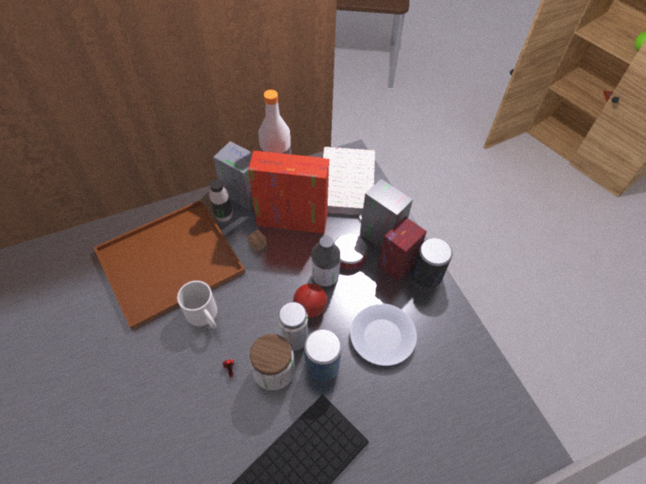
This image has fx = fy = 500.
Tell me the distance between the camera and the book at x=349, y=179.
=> 133.2 centimetres.
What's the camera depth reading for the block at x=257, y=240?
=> 121.7 centimetres.
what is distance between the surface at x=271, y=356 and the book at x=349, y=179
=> 55.1 centimetres.
